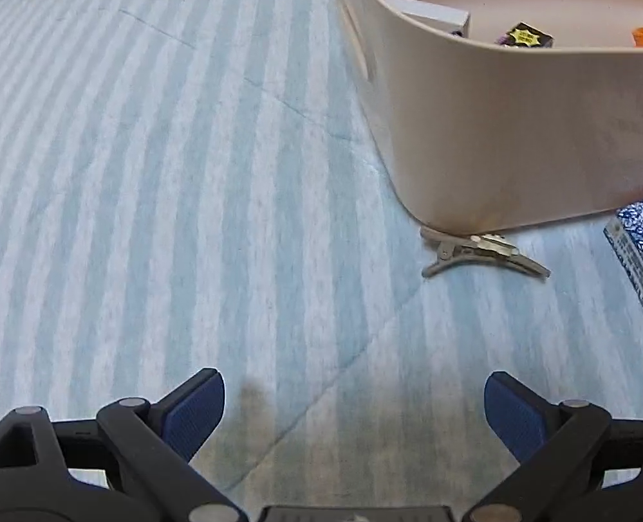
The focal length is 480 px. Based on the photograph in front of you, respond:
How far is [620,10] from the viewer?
281 millimetres

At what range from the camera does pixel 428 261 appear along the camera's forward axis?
0.663 feet

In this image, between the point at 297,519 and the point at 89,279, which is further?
the point at 89,279

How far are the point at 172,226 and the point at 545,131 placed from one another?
166mm

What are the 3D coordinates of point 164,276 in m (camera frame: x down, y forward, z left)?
(0.007, 0.209, 0.071)

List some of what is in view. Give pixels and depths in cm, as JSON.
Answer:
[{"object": "striped bedspread", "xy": [65, 164], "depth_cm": 24.6}]

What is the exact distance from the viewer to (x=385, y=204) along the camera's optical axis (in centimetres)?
21.6

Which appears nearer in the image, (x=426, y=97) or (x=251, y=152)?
(x=426, y=97)

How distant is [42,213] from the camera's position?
233mm

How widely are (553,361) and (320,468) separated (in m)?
0.102

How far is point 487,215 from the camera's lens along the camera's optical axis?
18.8 centimetres

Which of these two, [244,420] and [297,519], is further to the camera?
[244,420]

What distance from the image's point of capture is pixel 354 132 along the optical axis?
0.775 feet

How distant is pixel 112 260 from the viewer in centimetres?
21.6

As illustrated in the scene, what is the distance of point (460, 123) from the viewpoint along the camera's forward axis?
5.50 inches

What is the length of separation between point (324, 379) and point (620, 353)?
0.125 m

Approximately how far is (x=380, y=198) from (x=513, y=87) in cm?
10.3

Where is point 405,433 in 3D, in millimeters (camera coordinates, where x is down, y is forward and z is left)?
(65, 170, -31)
